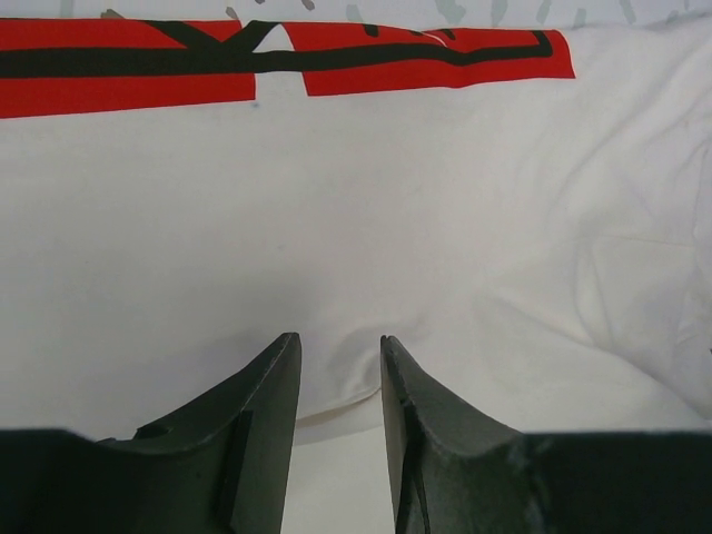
Prompt: Less than 20 cm between the lens and the spot at pixel (688, 304)? Return a boolean.
Response: false

Prompt: How far back from the lens is the spot at pixel (605, 91)?
Response: 24 cm

Prompt: Camera distance of the spot at pixel (481, 425)?
Response: 7 cm

